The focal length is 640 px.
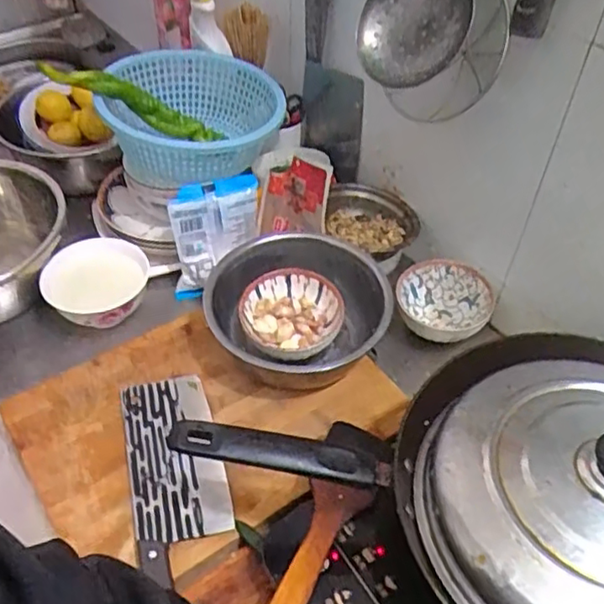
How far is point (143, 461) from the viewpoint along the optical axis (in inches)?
25.51

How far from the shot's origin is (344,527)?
22.04 inches

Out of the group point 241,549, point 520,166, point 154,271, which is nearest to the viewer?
point 241,549

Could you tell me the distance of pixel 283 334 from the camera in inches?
29.11

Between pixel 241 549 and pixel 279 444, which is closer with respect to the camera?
pixel 279 444

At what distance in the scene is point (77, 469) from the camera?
650 millimetres

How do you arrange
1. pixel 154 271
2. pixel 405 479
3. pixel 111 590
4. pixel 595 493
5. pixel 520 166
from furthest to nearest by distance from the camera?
pixel 154 271 → pixel 520 166 → pixel 405 479 → pixel 595 493 → pixel 111 590

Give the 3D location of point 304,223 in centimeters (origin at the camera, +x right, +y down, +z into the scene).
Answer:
(0.3, -9.7, 79.1)

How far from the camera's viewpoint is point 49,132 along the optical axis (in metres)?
0.920

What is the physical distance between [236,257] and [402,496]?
0.355 m

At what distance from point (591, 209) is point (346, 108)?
0.373 meters

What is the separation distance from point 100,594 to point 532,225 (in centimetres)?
59.6

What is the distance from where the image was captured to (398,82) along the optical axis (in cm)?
63.3

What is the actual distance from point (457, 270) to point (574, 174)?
207 mm

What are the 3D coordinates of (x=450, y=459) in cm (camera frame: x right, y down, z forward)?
(11.6, 12.4, 50.2)

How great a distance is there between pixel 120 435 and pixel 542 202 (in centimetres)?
50.8

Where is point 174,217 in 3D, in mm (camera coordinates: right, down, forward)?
(-156, -104, 785)

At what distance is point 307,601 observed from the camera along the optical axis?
20.36 inches

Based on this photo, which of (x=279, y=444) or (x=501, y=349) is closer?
(x=279, y=444)

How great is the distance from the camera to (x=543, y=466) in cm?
48.4

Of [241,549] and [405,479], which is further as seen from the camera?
[241,549]

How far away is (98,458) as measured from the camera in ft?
2.161

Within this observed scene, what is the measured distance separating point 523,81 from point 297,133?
0.371m
